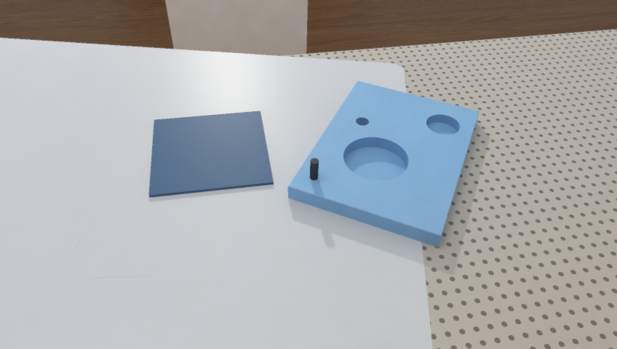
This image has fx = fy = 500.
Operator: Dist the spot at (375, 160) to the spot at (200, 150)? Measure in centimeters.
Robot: 15.1 cm
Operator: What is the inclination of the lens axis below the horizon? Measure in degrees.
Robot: 43°
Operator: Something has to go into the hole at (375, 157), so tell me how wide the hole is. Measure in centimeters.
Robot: 5.4 cm
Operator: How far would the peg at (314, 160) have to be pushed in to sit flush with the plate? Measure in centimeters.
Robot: 1.8 cm
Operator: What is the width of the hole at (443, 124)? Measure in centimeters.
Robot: 3.0 cm
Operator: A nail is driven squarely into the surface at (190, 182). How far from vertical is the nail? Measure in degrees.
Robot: 0°
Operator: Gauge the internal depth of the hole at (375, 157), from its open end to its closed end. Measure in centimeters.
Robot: 1.1 cm
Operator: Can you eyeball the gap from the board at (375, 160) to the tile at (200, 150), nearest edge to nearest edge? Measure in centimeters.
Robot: 1.7 cm
